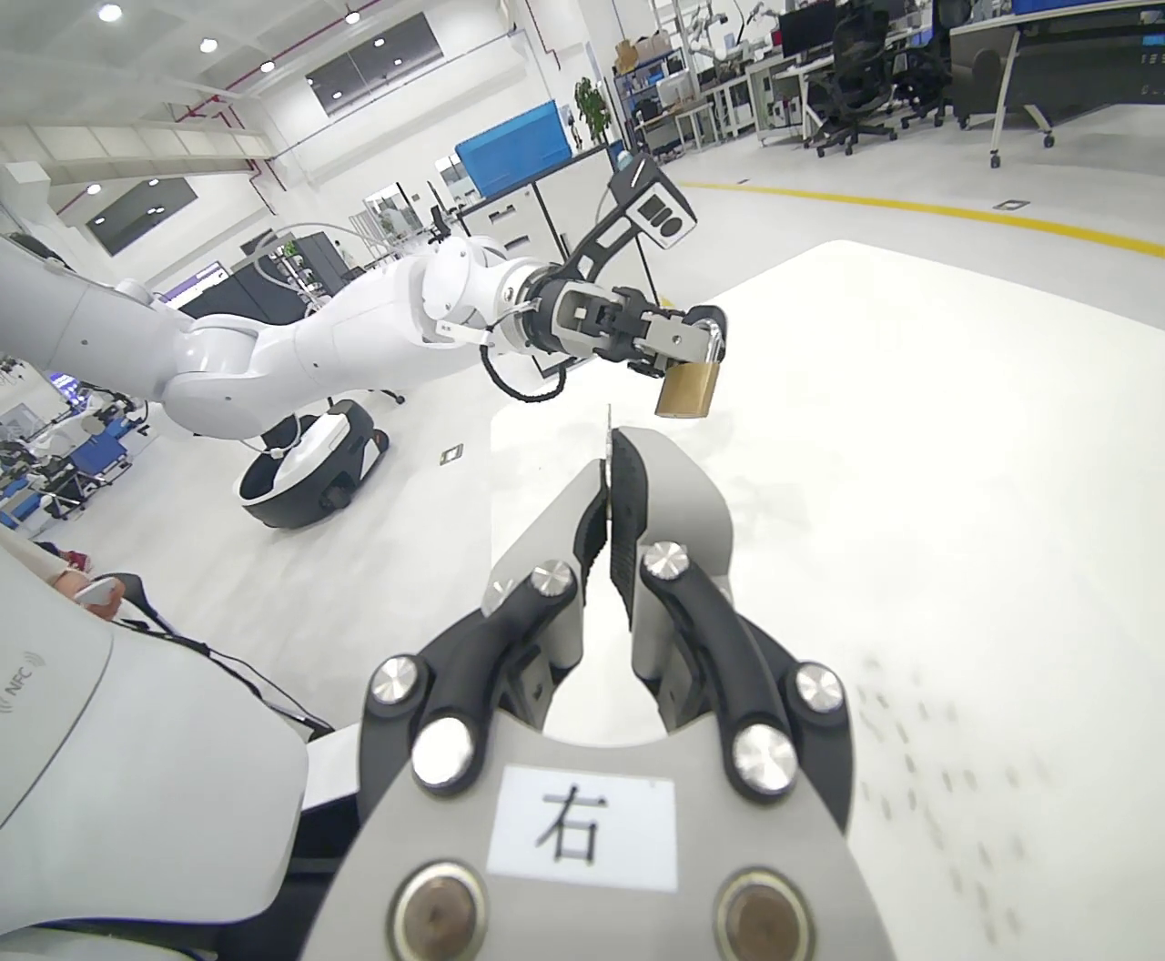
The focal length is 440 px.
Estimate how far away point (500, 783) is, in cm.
5.7
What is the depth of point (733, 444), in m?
0.409
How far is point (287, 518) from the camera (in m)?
2.224
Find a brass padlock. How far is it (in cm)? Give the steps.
Position in the image: (689, 385)
Endpoints: (673, 365), (717, 376)
Apparent size = sqrt((717 - 673)^2 + (376 - 365)^2) = 45 px
Actual size ≈ 2.8 cm
Distance from the camera = focal length * actual size / apparent size = 440 * 2.8 / 45 = 27.4 cm
